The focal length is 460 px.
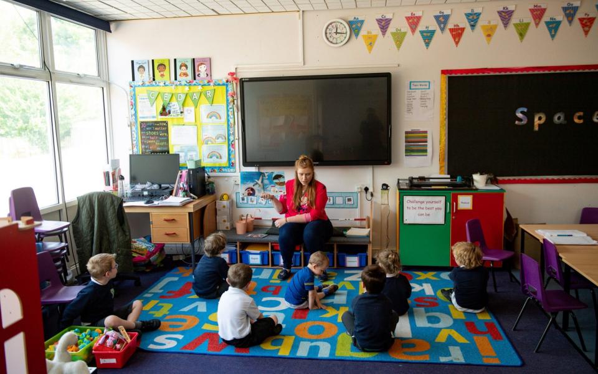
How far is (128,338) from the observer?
9.97 ft

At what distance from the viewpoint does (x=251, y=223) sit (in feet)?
16.7

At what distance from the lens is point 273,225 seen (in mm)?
5148

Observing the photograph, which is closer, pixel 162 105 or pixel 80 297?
pixel 80 297

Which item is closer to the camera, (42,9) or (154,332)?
(154,332)

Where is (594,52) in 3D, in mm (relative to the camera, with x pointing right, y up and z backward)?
(2940, 1335, -4527)

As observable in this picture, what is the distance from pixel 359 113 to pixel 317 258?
1.95 meters

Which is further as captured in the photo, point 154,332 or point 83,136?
point 83,136

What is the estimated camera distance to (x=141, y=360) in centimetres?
300

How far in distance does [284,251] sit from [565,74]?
3.34 meters

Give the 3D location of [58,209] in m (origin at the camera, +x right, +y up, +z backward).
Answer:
(-2.36, -0.22, -4.48)

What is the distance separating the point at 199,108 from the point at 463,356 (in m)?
3.69

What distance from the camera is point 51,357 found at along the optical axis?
2.72 meters

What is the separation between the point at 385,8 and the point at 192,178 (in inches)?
106

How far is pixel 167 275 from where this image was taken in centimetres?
468

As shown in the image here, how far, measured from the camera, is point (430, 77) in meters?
4.76

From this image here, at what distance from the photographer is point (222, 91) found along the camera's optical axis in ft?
16.7

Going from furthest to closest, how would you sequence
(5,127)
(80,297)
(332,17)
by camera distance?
(332,17) → (5,127) → (80,297)

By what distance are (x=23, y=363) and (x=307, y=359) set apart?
1.88 meters

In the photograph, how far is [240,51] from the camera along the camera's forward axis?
197 inches

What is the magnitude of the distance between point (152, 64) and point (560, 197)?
4673mm

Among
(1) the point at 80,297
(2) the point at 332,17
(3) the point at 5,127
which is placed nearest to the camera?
(1) the point at 80,297

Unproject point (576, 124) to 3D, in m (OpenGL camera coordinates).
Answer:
(2.82, 0.64, -4.62)
